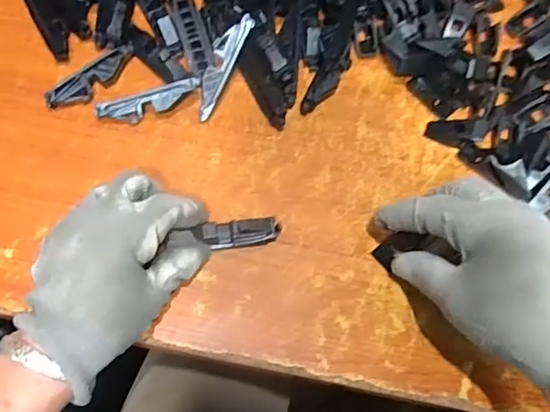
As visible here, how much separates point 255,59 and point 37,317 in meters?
0.256

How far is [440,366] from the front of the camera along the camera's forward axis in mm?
356

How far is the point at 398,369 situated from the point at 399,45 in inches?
9.75

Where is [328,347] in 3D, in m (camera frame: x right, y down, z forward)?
(0.035, 0.096, 0.349)

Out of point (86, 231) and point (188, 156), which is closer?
point (86, 231)

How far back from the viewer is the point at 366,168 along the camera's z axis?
0.409 meters

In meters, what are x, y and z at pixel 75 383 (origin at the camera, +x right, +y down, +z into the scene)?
(-0.113, 0.101, 0.267)

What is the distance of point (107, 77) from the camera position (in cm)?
39.8

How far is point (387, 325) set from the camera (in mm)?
363

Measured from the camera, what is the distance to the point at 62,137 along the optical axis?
1.257ft

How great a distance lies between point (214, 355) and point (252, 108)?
0.197 m

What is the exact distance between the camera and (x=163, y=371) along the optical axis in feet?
1.408

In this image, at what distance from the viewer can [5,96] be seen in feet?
1.265

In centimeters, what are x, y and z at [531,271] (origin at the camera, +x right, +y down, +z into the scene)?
(13.2, 3.6, 29.2)

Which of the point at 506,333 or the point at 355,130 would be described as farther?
the point at 355,130

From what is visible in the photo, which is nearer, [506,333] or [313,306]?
[506,333]

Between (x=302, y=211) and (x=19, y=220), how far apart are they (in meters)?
0.210

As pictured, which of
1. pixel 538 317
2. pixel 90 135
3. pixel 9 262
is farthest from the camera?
pixel 90 135

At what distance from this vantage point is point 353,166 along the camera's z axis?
1.336 feet

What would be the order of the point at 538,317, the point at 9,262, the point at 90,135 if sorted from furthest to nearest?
the point at 90,135 → the point at 9,262 → the point at 538,317

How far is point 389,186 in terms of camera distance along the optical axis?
1.328 ft

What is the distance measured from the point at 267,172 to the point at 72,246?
16.4 centimetres

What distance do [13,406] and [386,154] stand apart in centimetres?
31.7
